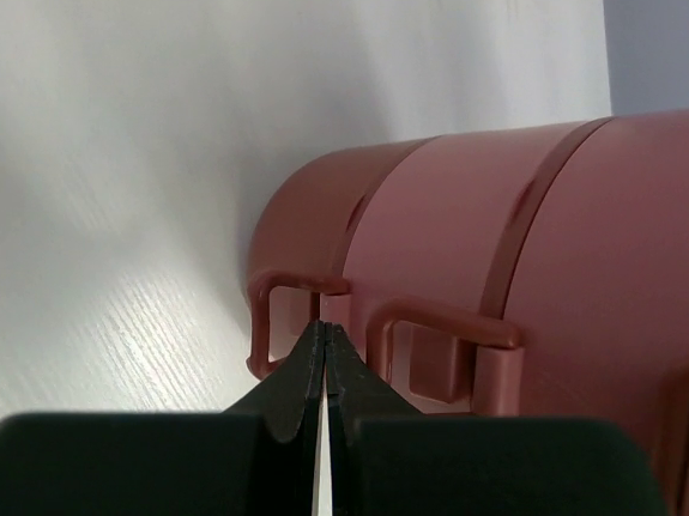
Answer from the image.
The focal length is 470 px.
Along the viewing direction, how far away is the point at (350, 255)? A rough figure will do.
Approximately 16 centimeters
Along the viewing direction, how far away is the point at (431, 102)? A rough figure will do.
Approximately 32 centimeters
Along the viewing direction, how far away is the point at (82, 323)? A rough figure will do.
Approximately 21 centimeters
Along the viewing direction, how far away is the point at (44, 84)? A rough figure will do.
Approximately 19 centimeters
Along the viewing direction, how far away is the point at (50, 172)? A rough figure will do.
Approximately 19 centimeters
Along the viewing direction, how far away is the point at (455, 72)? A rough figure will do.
Approximately 34 centimeters
